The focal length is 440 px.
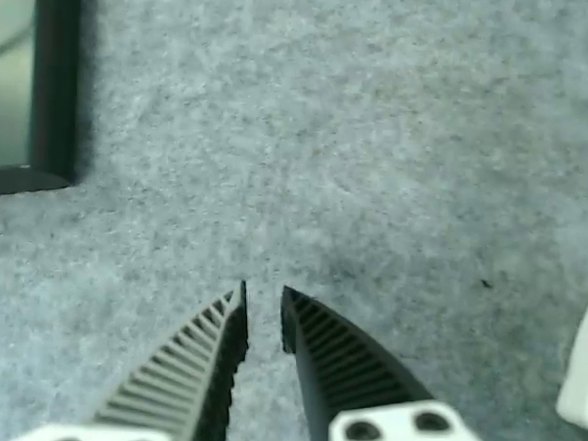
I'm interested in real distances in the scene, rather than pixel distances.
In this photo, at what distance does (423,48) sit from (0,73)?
0.165m

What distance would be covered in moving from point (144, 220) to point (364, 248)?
0.087m

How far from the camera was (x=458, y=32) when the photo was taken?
185 millimetres

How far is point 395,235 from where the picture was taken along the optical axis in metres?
0.168

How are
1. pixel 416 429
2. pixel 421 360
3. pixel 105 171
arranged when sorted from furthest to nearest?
pixel 105 171, pixel 421 360, pixel 416 429

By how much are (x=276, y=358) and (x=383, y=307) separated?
0.043m

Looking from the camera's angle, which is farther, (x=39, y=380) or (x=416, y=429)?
(x=39, y=380)

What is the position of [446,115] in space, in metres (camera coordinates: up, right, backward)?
(0.042, 0.061, -0.177)

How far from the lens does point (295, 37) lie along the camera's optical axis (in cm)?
18.8

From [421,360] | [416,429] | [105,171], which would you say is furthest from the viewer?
[105,171]

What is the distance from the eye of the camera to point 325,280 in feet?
0.542

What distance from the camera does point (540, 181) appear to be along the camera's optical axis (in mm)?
169

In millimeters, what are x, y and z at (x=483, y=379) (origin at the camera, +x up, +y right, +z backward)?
(-56, 67, -155)

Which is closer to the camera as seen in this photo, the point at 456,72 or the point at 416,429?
the point at 416,429

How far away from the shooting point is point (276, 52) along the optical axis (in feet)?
0.612

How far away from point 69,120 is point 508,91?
0.177 meters

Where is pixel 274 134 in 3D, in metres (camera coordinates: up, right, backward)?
(0.035, -0.008, -0.178)

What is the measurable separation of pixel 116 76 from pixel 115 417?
15.5cm

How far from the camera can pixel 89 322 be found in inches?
6.56

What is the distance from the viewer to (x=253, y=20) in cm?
19.1

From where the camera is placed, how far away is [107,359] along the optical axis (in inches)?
6.44

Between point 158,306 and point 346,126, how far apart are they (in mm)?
101
